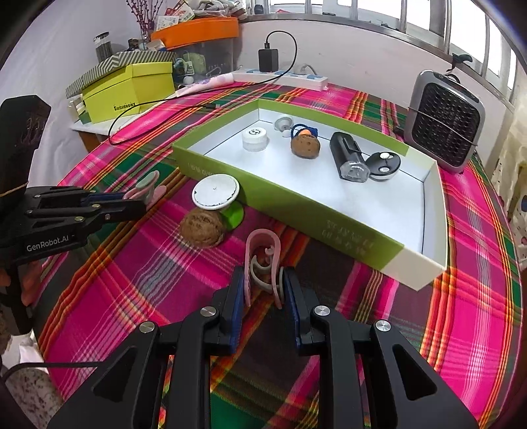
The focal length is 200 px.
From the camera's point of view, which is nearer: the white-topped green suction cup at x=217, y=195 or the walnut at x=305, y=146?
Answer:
white-topped green suction cup
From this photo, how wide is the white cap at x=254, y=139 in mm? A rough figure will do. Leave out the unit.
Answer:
30
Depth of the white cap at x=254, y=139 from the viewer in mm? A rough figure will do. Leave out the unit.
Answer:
202
